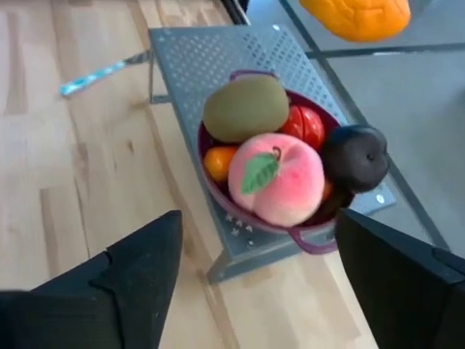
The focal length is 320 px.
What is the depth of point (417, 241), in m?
0.08
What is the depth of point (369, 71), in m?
2.18
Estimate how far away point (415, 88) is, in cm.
221.9
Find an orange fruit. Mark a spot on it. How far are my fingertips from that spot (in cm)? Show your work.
Where the fingertips would meet: at (267, 226), depth ≈ 10.9 cm
Orange fruit: at (220, 154), depth ≈ 25.6 cm
Forward = object depth − fingertip depth = 25.6 − 10.9 = 14.7 cm
Right of the fingertips ≈ -2.4 cm
Down from the fingertips ≈ -3.3 cm
Total distance = √(forward² + right² + down²) = √(14.7² + (-2.4)² + (-3.3)²) = 15.3 cm
